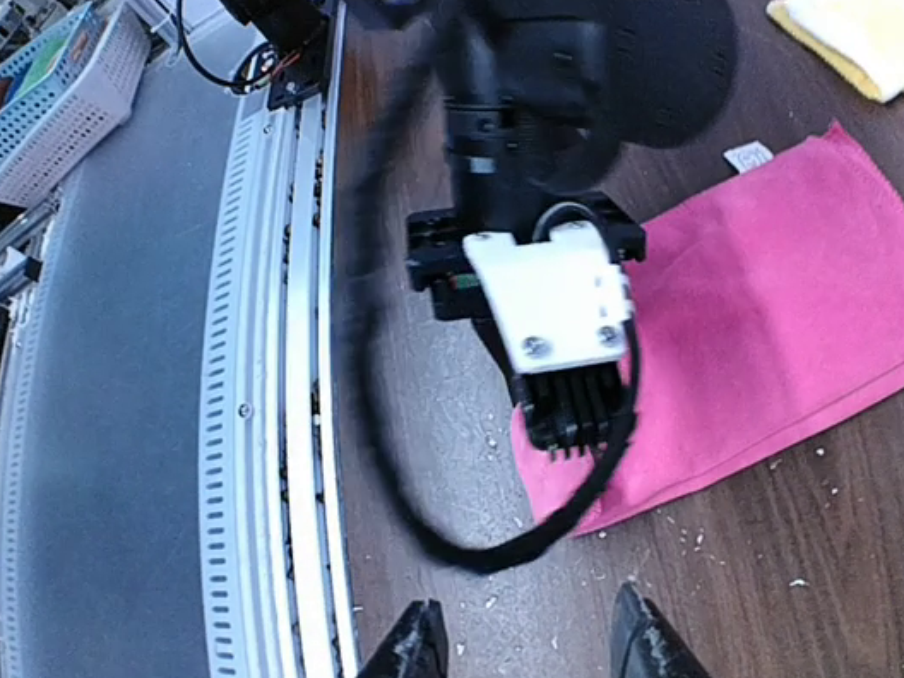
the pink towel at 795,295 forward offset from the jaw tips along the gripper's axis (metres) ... 0.20
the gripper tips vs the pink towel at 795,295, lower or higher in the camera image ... lower
